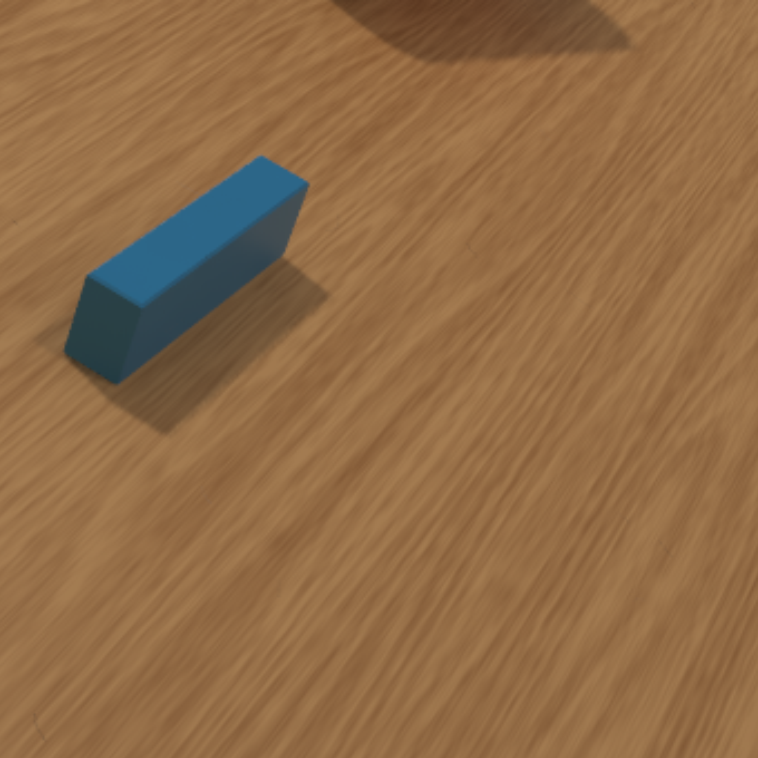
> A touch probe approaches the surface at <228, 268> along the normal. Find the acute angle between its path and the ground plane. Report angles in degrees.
0°.
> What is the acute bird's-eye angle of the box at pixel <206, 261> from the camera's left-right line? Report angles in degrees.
63°.
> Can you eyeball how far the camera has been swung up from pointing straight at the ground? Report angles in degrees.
56°.
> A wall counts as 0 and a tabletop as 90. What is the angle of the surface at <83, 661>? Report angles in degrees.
90°.
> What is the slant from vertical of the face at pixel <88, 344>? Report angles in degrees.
0°.
